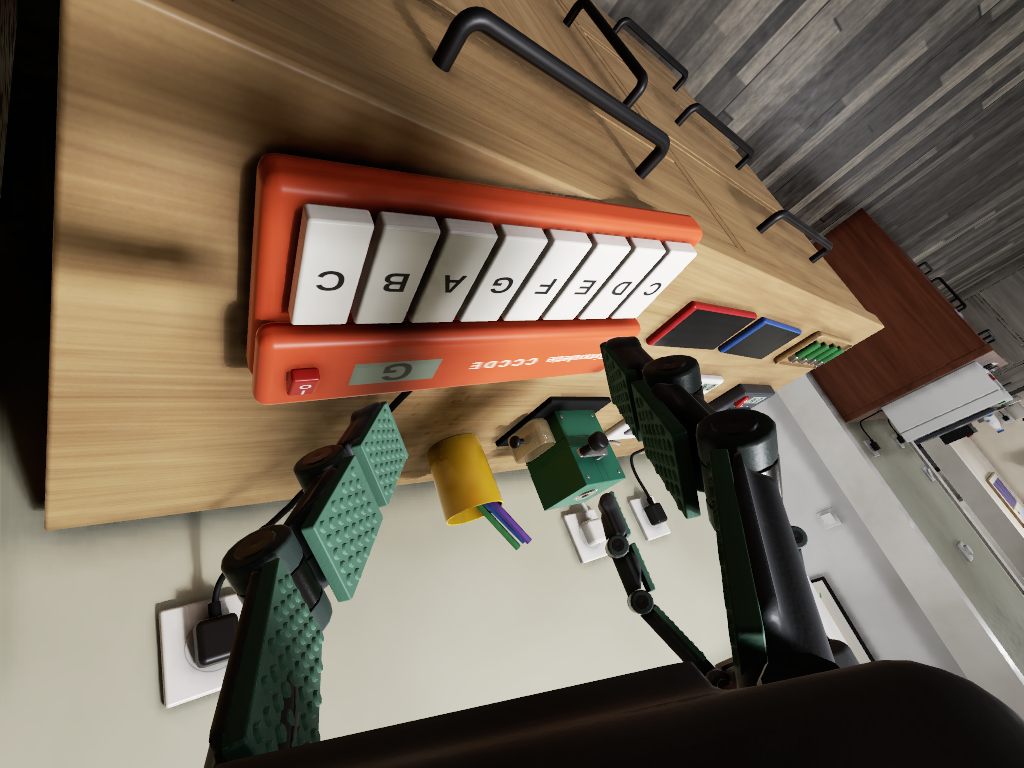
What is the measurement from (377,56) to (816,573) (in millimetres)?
2909

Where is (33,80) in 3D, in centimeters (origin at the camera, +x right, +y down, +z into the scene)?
(-69.2, -43.9, 72.2)

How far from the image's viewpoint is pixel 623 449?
997 mm

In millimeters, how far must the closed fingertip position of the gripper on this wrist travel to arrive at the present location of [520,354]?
215

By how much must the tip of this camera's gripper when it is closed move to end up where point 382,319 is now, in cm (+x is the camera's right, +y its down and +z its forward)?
(-7.3, -5.1, 12.5)

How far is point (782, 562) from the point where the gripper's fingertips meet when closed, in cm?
10.3

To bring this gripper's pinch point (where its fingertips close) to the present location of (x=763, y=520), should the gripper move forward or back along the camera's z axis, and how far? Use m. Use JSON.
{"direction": "back", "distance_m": 0.083}

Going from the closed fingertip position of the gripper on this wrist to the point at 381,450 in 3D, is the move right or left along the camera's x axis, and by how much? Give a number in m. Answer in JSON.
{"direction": "left", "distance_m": 0.040}

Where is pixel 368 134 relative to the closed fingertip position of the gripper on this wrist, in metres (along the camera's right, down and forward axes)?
(-0.063, -0.130, 0.064)

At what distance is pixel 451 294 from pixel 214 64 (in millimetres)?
149

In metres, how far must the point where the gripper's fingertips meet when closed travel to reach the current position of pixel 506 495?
0.68

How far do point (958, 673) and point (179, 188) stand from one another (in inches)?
118.23

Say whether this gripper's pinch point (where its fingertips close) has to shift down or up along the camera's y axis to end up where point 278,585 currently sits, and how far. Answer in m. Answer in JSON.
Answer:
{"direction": "down", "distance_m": 0.028}

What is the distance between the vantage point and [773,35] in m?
1.25

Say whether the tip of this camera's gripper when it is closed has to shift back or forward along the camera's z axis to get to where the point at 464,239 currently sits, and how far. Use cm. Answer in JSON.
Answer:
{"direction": "forward", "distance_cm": 9.2}

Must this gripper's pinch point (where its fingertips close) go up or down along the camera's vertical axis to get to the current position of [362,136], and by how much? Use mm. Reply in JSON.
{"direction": "up", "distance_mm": 129}

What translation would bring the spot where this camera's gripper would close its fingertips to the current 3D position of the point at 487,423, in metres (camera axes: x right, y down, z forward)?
(-0.026, 0.035, 0.438)

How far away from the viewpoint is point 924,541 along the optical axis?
78.53 inches

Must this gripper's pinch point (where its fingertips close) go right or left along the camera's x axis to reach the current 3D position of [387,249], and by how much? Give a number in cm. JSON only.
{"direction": "left", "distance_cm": 5.8}

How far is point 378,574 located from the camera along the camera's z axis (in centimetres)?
62.7
